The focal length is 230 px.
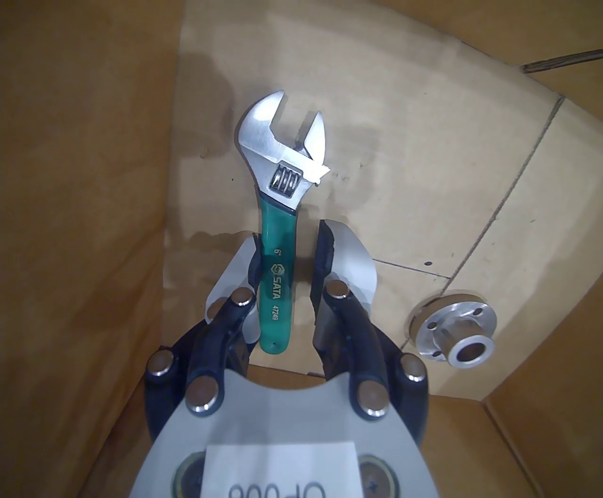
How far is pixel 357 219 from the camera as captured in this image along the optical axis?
0.125 m

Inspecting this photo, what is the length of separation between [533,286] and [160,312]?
25.2cm

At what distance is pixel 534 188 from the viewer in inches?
4.51

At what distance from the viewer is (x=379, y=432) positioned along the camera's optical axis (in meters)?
0.050

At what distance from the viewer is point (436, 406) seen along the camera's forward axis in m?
0.190

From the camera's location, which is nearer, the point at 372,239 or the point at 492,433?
the point at 372,239

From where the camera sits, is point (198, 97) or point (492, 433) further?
point (492, 433)

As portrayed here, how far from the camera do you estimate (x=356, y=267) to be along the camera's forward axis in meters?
0.099

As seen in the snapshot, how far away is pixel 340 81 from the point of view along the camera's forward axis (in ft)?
0.321

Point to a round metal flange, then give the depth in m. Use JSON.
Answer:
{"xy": [451, 332], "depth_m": 0.144}

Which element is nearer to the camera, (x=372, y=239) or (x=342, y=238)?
(x=342, y=238)

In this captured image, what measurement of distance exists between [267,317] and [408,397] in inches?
3.45

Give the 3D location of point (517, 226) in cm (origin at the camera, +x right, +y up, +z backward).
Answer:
(13.2, 0.8, -12.4)

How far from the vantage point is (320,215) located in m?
0.124

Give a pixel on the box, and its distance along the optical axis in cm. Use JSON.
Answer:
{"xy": [424, 118], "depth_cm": 10.3}

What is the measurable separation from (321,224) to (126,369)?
12.6 cm

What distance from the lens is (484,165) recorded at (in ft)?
0.365

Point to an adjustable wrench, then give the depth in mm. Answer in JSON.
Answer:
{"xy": [277, 263], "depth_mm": 126}

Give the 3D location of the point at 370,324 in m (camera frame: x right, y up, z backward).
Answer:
(0.026, -0.029, -0.077)

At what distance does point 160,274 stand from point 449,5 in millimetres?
181
